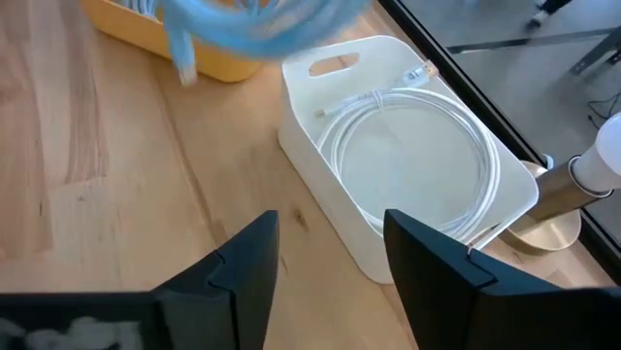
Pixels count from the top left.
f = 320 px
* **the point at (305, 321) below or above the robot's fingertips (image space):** Below.
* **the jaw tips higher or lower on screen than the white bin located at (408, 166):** Lower.
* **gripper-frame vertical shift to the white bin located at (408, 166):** Down 0.05 metres.
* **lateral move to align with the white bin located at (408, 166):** Right 0.09 metres.
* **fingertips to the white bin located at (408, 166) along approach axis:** 0.21 metres.
